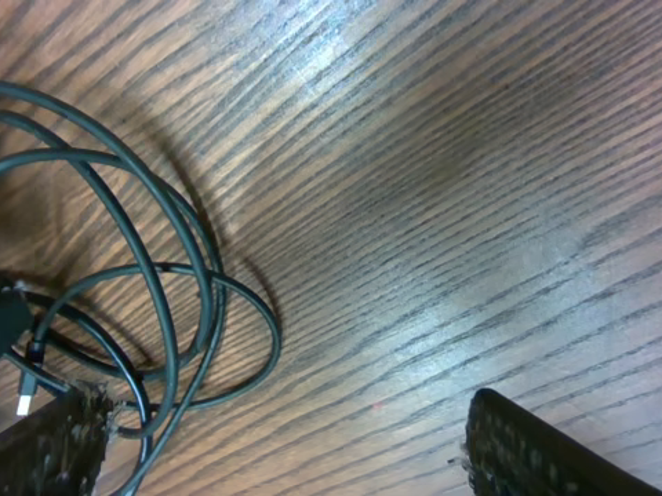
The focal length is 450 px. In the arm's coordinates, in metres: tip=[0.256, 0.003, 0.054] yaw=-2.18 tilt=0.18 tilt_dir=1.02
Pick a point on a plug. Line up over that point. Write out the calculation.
Plug: pixel (33, 353)
Going straight down, the gripper lands at: (330, 269)
Gap right in the picture ≈ -0.126 m
Gap up in the picture ≈ -0.050 m
Picture right, in the arm's axes = (cos(yaw), sin(yaw)) = (cos(-2.18), sin(-2.18)) = (-0.572, -0.820)
Picture up, in the arm's axes = (-sin(yaw), cos(yaw)) = (0.820, -0.572)
Move = gap right * picture right + gap up * picture up = -0.126 * (-0.572, -0.820) + (-0.050) * (0.820, -0.572) = (0.031, 0.132) m
New position = tip + move = (0.256, 0.003) + (0.031, 0.132) = (0.287, 0.135) m
Length of the move = sqrt(0.031^2 + 0.132^2) = 0.136 m
Lined up before the move (within 0.02 m)? 0.136 >= 0.02, so no
